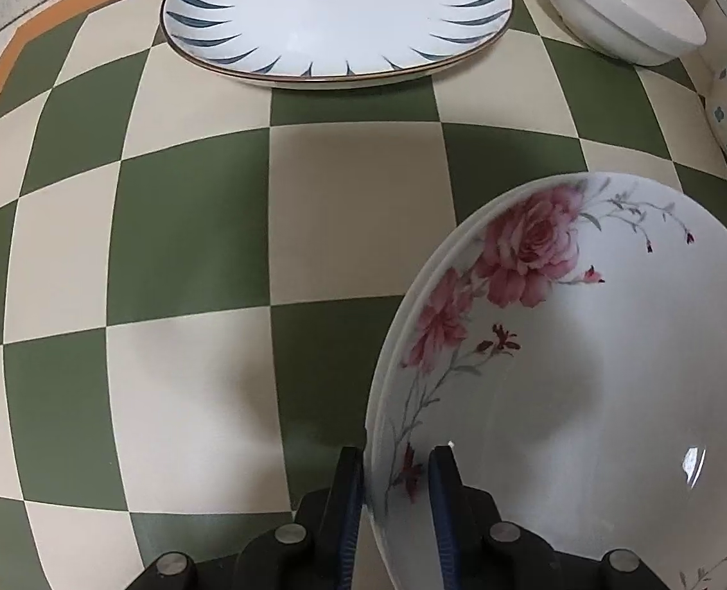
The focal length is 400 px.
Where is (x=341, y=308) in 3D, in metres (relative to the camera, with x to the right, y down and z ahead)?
(-0.008, 0.005, 0.152)

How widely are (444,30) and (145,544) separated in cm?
28.6

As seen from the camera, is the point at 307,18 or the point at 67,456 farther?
the point at 307,18

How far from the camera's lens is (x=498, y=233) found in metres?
0.122

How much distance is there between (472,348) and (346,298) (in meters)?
0.052

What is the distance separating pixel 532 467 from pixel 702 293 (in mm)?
115

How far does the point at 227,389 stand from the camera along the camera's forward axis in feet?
0.471

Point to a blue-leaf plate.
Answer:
(338, 2)

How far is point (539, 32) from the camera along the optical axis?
189 millimetres

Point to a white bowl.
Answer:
(621, 2)

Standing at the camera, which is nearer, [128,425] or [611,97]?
[128,425]

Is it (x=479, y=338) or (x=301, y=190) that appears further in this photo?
(x=301, y=190)

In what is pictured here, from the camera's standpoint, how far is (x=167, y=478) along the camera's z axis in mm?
135

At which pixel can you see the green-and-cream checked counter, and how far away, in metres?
[184, 253], 0.153 metres

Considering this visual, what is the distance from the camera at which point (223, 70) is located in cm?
15.7

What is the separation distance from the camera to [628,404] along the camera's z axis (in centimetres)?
14.6

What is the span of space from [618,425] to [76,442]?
0.814 feet

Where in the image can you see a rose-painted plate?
(582, 381)

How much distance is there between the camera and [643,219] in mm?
131

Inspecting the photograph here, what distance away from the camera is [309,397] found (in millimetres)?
145

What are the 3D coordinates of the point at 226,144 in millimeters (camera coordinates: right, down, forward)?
(-62, -70, 163)
